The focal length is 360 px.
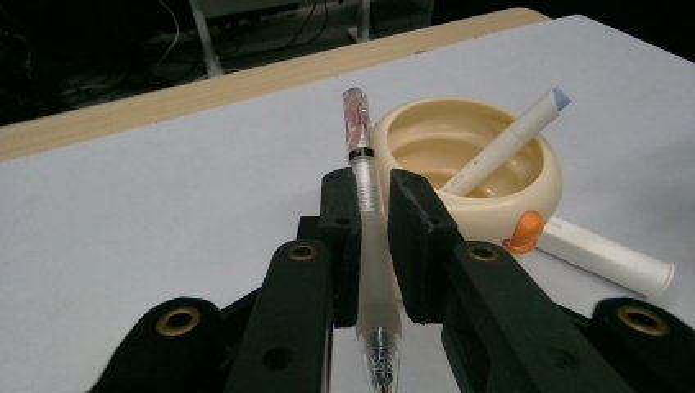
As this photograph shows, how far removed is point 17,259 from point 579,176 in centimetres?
43.6

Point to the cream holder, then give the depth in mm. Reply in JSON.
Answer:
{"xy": [435, 151], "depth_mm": 222}

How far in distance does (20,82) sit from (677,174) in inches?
71.05

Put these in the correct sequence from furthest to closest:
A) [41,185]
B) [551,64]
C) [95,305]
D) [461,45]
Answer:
[461,45]
[551,64]
[41,185]
[95,305]

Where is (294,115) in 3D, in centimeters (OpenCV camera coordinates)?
(-5.2, -8.1, 35.7)

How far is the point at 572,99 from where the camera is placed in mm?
375

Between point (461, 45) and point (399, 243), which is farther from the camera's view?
point (461, 45)

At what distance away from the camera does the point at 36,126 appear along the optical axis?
37.7 cm

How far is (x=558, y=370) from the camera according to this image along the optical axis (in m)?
0.047

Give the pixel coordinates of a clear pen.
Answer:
[366, 197]

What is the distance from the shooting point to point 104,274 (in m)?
0.239

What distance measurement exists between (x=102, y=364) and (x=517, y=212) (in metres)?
0.236

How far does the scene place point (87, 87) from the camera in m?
1.499

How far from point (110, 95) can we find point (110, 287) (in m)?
1.545

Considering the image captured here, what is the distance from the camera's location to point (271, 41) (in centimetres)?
179.1

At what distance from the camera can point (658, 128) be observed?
0.342 m

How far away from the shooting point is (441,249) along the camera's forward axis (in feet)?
0.257

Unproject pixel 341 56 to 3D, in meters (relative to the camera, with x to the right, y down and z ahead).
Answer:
(-0.005, -0.186, 0.473)

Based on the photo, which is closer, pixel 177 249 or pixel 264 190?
pixel 177 249
